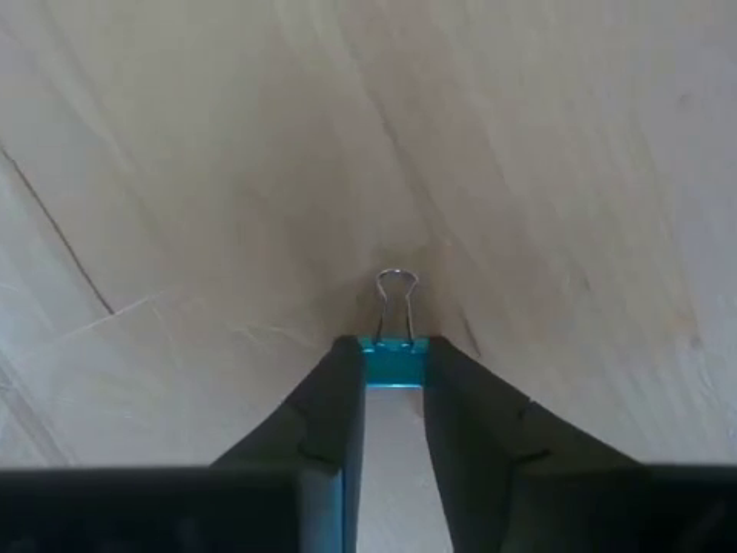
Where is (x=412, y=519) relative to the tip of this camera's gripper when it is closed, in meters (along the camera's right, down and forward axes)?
(0.003, 0.039, 0.007)

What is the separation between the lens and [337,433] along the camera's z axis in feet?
0.204

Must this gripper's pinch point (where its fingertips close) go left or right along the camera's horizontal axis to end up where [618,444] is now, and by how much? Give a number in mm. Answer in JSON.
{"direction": "right", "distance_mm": 49}

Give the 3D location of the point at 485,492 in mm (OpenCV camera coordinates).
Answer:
(16, 30, 69)

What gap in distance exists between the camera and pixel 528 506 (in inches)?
2.24

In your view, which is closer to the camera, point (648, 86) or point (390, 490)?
point (648, 86)

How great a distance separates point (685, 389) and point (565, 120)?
66mm

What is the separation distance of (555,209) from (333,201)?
0.043 metres

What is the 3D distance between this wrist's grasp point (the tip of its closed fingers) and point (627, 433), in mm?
54

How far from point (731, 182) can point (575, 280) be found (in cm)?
3.5

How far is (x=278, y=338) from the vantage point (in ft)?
0.332

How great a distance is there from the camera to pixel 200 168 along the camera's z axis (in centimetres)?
9.1

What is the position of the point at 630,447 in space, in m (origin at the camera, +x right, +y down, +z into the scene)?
(0.060, 0.039, 0.114)

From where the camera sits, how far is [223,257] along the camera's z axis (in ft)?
0.314

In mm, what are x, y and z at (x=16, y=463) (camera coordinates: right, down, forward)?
(-77, 41, 105)

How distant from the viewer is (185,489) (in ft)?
0.107

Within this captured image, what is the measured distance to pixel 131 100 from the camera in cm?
8.6

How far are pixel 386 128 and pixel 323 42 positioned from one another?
1.8cm

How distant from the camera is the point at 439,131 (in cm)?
9.2

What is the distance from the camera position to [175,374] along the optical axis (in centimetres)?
10.2

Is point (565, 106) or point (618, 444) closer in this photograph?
point (565, 106)

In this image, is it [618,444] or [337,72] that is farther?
[618,444]

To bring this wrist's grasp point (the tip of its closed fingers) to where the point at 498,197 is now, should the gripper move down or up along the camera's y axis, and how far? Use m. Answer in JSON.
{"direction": "up", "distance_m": 0.033}

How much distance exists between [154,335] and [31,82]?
5.1cm
